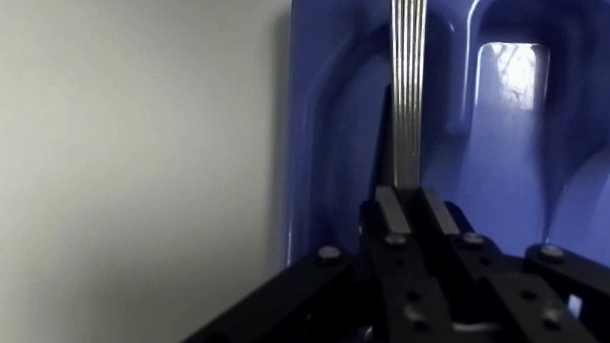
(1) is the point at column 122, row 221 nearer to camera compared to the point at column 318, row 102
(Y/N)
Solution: N.
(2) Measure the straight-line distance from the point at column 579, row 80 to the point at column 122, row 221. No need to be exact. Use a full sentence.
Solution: Measured point to point, the point at column 579, row 80 and the point at column 122, row 221 are 244 mm apart.
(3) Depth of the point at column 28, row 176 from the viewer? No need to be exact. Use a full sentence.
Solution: Seen from the camera, the point at column 28, row 176 lies at a depth of 261 mm.
